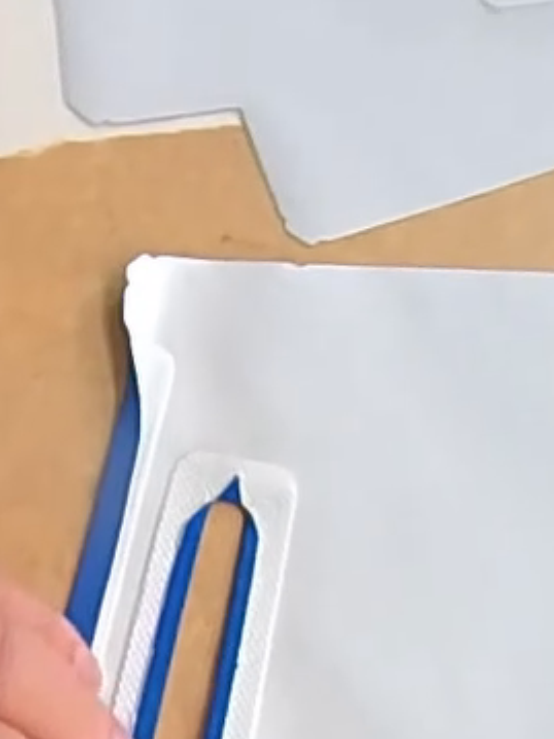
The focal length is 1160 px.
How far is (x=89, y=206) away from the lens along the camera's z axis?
0.988 feet

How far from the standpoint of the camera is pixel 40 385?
0.946 feet

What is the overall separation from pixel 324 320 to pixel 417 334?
2.4cm

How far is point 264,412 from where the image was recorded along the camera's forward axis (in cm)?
28.5

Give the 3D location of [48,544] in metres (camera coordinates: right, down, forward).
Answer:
(-0.052, 0.039, 0.275)

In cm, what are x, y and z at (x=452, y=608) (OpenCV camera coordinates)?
(3.9, 5.3, 26.9)

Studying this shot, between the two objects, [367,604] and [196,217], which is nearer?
[367,604]

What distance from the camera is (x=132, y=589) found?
0.272 meters

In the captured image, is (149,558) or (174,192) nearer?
(149,558)

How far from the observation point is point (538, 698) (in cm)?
26.3

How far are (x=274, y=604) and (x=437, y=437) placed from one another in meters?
0.054

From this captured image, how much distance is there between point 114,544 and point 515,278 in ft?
0.391

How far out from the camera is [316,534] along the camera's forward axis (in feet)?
0.904

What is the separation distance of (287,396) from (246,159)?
68 mm

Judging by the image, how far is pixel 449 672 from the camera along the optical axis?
26.6 centimetres

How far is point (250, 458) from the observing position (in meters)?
0.281

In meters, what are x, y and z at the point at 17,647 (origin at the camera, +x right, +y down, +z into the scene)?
(-0.048, 0.050, 0.226)

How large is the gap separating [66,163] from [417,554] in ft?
0.442

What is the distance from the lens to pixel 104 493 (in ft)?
0.919

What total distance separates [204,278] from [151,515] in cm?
6.0
